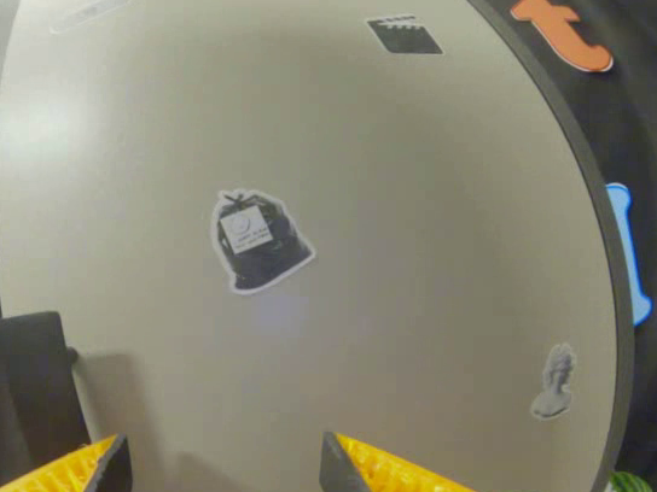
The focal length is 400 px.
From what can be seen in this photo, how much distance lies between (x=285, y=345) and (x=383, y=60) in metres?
0.175

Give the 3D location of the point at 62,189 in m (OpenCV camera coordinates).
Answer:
(-0.128, -0.036, 0.162)

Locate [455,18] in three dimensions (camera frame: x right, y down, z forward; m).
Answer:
(0.097, -0.175, 0.215)

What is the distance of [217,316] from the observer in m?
0.155

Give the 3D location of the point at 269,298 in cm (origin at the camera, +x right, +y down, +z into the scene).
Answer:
(-2.4, 2.5, 15.9)

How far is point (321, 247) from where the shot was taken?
0.167m

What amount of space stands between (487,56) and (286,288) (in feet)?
0.673

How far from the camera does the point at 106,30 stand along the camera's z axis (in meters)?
0.191

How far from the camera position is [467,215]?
0.177 m

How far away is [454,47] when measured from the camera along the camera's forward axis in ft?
0.674

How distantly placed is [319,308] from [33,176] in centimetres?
16.4

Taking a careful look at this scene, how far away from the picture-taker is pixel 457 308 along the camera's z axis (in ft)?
0.543

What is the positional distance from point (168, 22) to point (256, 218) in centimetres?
16.3

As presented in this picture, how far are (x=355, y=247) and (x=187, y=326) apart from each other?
80 millimetres

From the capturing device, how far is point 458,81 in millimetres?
197

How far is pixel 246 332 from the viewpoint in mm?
155

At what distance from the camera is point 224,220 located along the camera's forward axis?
166 millimetres
